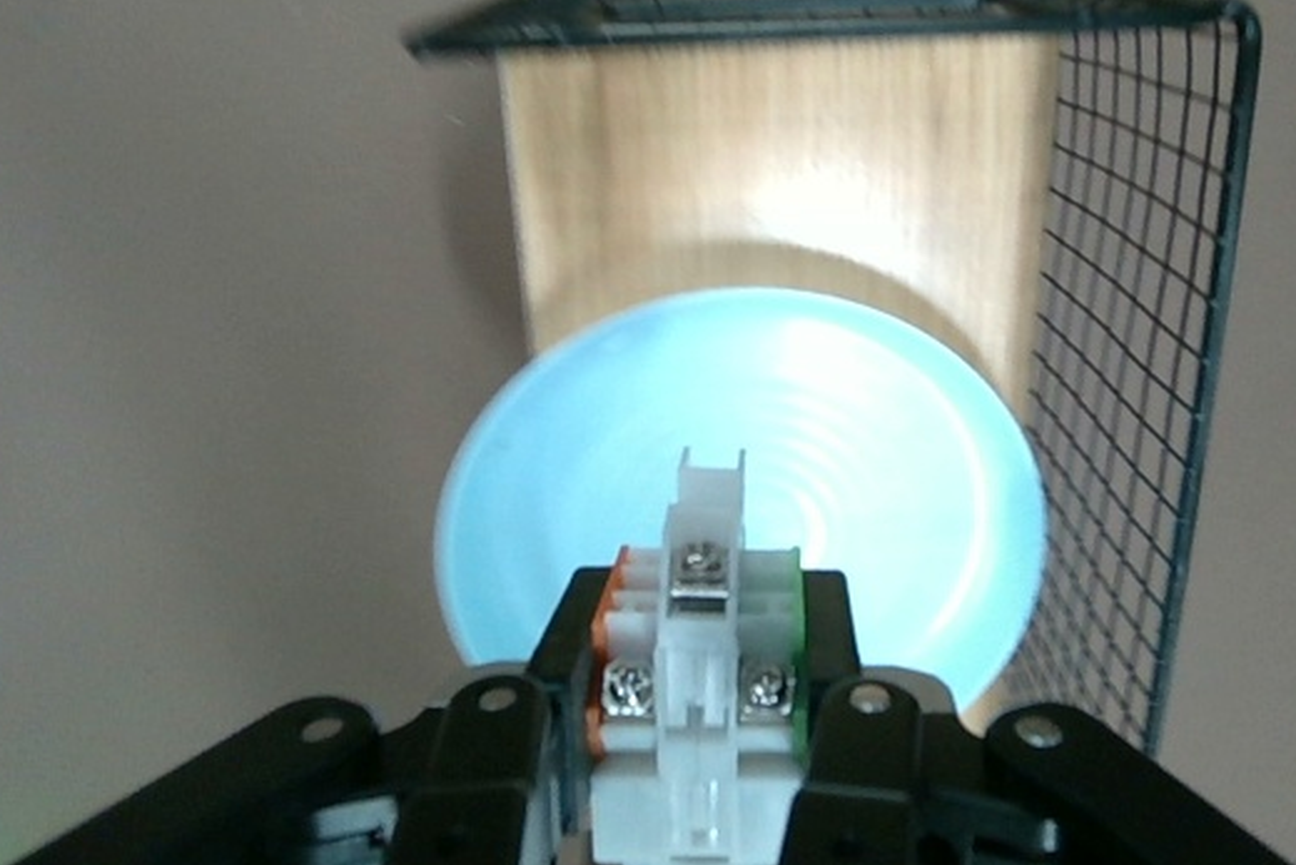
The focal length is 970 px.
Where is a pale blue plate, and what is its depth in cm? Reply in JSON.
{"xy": [763, 422], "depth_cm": 29.4}
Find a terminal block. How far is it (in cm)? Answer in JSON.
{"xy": [706, 661], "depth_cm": 13.0}
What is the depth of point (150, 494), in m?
0.469
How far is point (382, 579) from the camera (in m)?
0.496
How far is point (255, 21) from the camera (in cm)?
39.9
